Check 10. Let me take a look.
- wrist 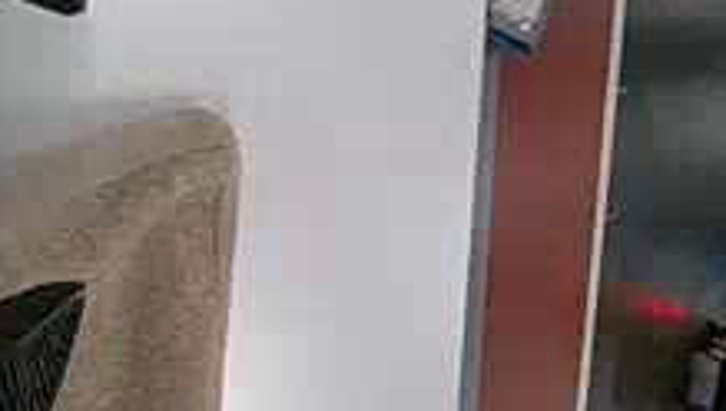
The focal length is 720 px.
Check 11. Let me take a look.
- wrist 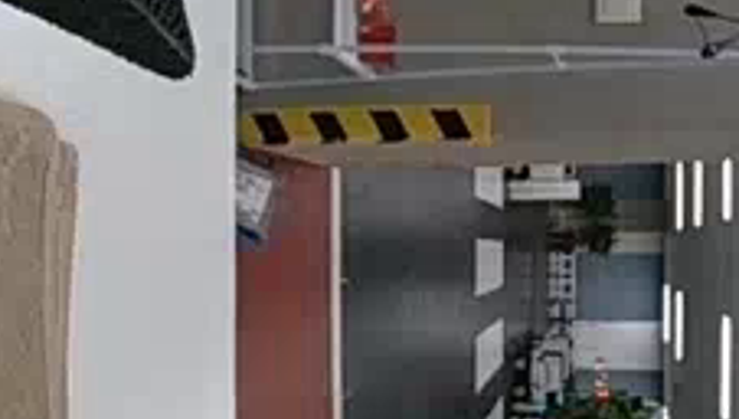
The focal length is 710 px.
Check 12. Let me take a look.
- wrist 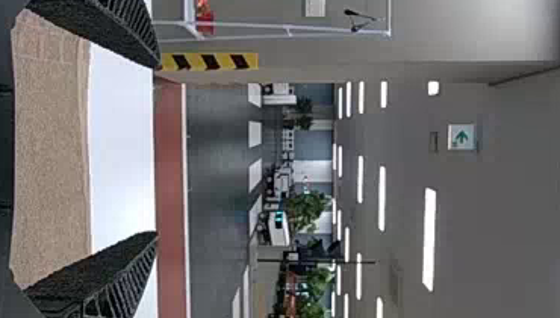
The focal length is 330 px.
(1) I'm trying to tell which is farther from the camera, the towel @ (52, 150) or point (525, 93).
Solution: Point (525, 93)
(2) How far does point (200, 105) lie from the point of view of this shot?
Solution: 11.8 ft
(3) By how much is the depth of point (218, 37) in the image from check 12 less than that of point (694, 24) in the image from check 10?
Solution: 5.0 ft
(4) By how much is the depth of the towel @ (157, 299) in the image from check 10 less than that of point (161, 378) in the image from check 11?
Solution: 0.9 ft
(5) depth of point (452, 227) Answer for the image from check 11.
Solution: 18.7 ft
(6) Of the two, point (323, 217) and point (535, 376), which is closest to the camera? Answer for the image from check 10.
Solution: Point (323, 217)
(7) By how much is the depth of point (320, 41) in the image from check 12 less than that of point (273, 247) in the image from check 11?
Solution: 1.8 ft
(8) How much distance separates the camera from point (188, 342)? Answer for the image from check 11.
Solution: 1.8 ft
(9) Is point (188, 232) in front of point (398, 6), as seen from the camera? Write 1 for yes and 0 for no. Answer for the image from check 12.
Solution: 0
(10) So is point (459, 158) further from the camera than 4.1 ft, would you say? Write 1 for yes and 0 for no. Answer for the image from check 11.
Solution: 1
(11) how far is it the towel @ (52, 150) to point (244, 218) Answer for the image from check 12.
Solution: 20.1 ft
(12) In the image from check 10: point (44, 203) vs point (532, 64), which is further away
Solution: Point (532, 64)
